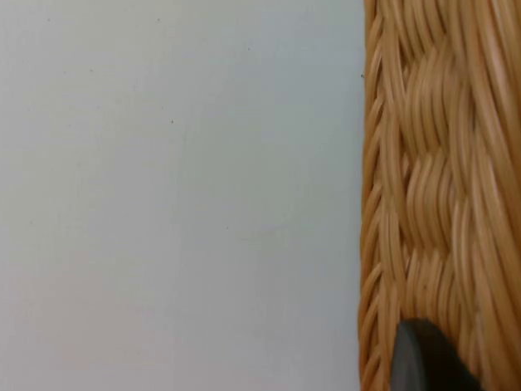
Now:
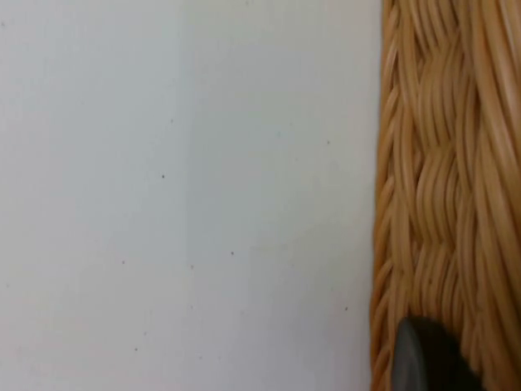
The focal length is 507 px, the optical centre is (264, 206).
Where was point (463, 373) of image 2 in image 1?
on the gripper
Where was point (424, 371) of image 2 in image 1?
on the gripper
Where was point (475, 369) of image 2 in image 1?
on the gripper
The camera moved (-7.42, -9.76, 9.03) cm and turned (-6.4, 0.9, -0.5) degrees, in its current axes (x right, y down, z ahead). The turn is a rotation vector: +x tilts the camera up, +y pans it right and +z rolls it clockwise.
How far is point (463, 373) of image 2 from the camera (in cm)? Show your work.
Match in image 1: it moves with the camera, so can't triangulate
Depth: about 8.7 cm
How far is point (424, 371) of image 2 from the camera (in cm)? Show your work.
Match in image 1: it moves with the camera, so can't triangulate
Depth: about 9.2 cm
